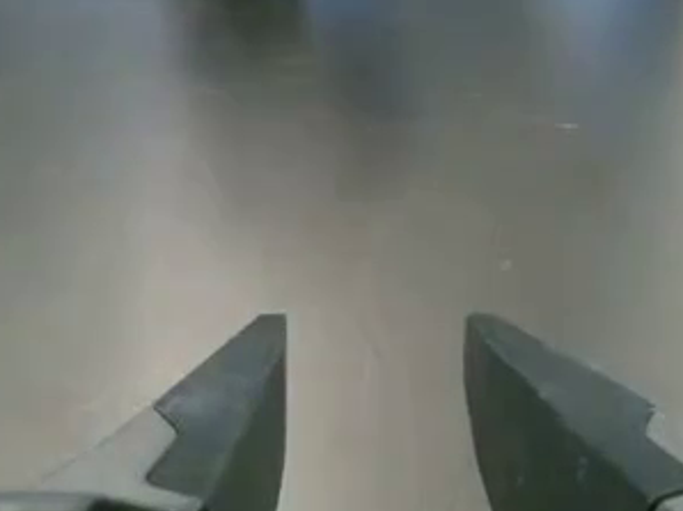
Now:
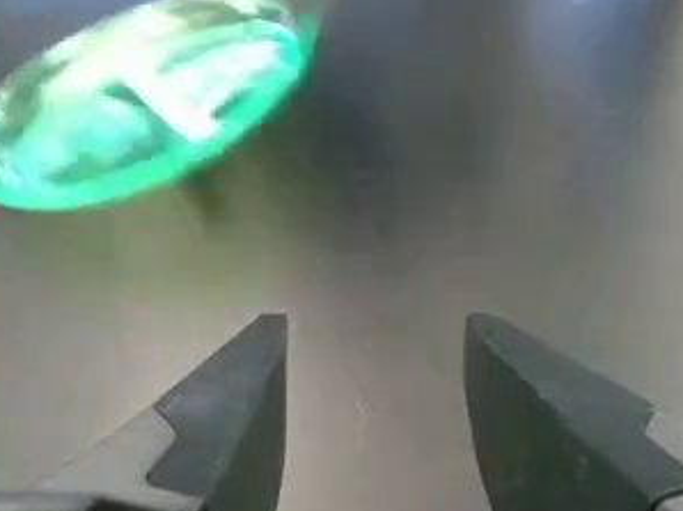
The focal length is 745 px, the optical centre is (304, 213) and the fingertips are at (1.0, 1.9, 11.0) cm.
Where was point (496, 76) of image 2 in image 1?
[509, 32]
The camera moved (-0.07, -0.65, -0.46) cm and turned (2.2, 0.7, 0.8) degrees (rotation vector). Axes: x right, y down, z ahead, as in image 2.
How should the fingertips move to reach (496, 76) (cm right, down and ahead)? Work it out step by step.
Same point in image 1: (509, 32)
Lens distortion: small
Corrected for the turn = (509, 32) rotated by (-2.2, -0.7, -0.8) degrees = (495, 60)
Parallax in y = 60 − 76 = -16 px
Pixels from centre = 60 − 213 = -153 px
Depth = (focal length × move down − pixels from centre × move ahead) / parallax = (745 × (-0.65) − (-153) × (-0.46)) / (-16) = (-484.25 − 70.38) / (-16) = -554.63 / (-16) = 34.7 cm
Right of the camera = (x − centre x) × depth / focal length = (496 − 304) × 34.7 / 745 = 8.9 cm
Down from the camera = (y − centre y) × depth / focal length = (76 − 213) × 34.7 / 745 = -6.4 cm
From the fingertips = (right, down, depth) − fingertips = (8.9, -6.4, 34.7) − (1.0, 1.9, 11.0) = (7.9, -8.3, 23.7) cm
Would closing now pinch that exact spot? no
